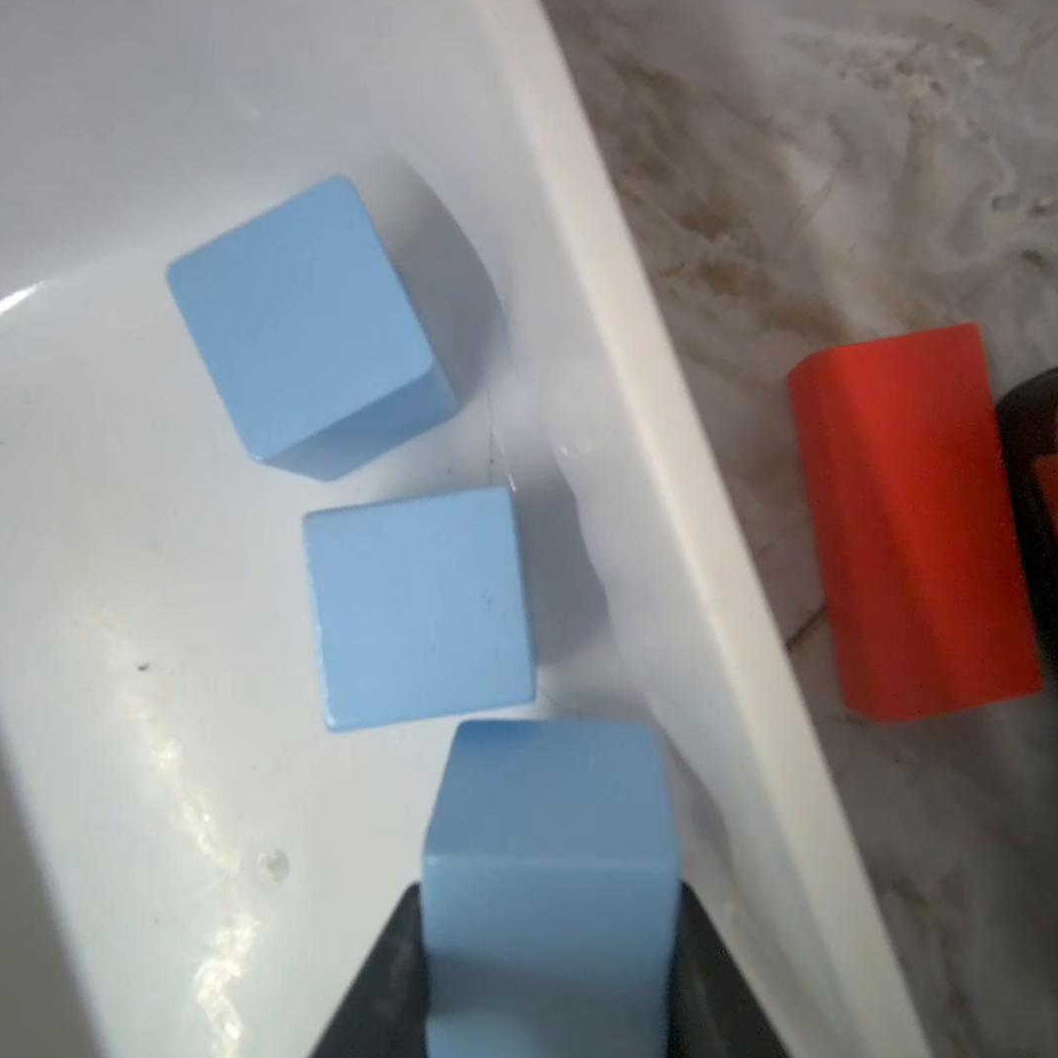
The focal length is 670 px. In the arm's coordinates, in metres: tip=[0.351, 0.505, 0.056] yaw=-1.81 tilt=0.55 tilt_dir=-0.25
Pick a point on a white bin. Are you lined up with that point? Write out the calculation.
White bin: pixel (8, 854)
Where the gripper would land: (553, 918)
Gap right in the picture ≈ -0.097 m
Gap up in the picture ≈ -0.002 m
Picture right, in the arm's axes = (cos(yaw), sin(yaw)) = (cos(-1.81), sin(-1.81)) = (-0.237, -0.972)
Picture up, in the arm's axes = (-sin(yaw), cos(yaw)) = (0.972, -0.237)
Move = gap right × picture right + gap up × picture up = -0.097 × (-0.237, -0.972) + (-0.002) × (0.972, -0.237) = (0.021, 0.095) m
Goal = tip + move = (0.351, 0.505) + (0.021, 0.095) = (0.372, 0.600) m
Length of the move = √(0.021² + 0.095²) = 0.097 m
Lined up (within 0.02 m)? 0.097 ≥ 0.02, so no
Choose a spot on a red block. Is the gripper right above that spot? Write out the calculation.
Red block: pixel (912, 518)
Where the gripper would land: (553, 918)
Gap right in the picture ≈ 0.061 m
Gap up in the picture ≈ 0.055 m
Picture right, in the arm's axes = (cos(yaw), sin(yaw)) = (cos(-1.81), sin(-1.81)) = (-0.237, -0.972)
Picture up, in the arm's axes = (-sin(yaw), cos(yaw)) = (0.972, -0.237)
Move = gap right × picture right + gap up × picture up = 0.061 × (-0.237, -0.972) + 0.055 × (0.972, -0.237) = (0.039, -0.072) m
Goal = tip + move = (0.351, 0.505) + (0.039, -0.072) = (0.390, 0.433) m
Length of the move = √(0.039² + (-0.072)²) = 0.082 m
Lined up (within 0.02 m)? 0.082 ≥ 0.02, so no
